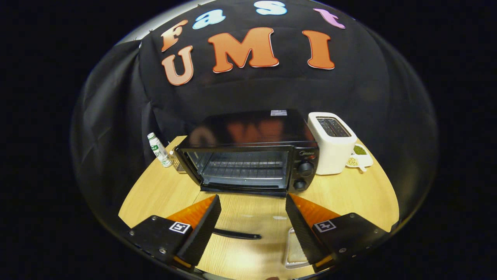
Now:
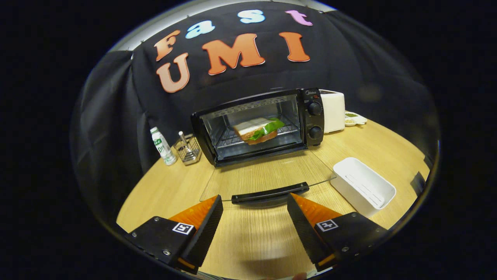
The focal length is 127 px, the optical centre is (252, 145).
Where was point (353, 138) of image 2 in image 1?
[343, 186]
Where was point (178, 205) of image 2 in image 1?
[170, 211]
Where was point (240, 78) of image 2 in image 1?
[248, 79]
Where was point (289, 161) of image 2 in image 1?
[264, 201]
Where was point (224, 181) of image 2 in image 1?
hidden
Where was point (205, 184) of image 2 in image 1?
[191, 202]
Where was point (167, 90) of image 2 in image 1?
[172, 82]
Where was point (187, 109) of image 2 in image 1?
[191, 103]
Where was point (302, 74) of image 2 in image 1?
[321, 84]
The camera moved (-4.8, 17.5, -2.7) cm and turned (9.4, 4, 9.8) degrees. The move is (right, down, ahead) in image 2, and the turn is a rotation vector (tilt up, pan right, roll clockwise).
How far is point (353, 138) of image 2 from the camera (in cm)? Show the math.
In image 1: (343, 186)
Lens distortion: too large to triangulate
Depth: about 32.4 cm
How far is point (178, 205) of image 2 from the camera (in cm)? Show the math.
In image 1: (170, 211)
Lens distortion: too large to triangulate
Depth: about 25.9 cm
